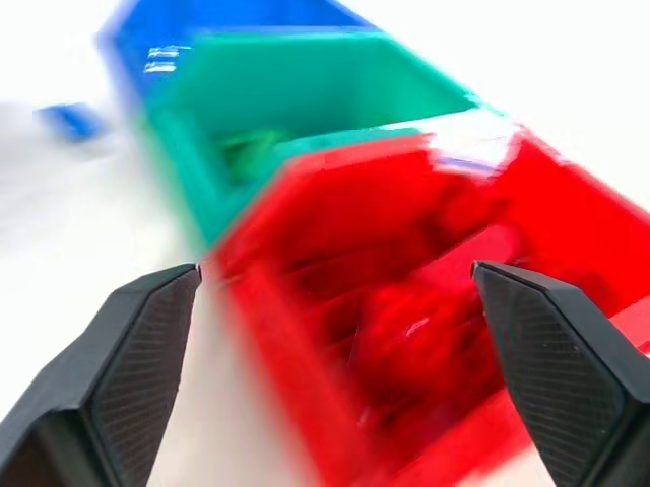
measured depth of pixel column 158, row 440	2.9 inches
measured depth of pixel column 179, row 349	3.4 inches
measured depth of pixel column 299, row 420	5.4 inches
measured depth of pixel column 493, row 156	8.5 inches
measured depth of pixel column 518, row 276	3.3 inches
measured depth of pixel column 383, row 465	4.5 inches
